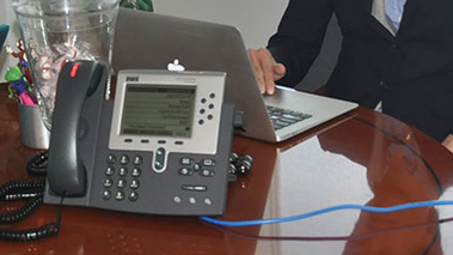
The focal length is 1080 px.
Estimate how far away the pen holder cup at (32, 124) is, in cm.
199.6
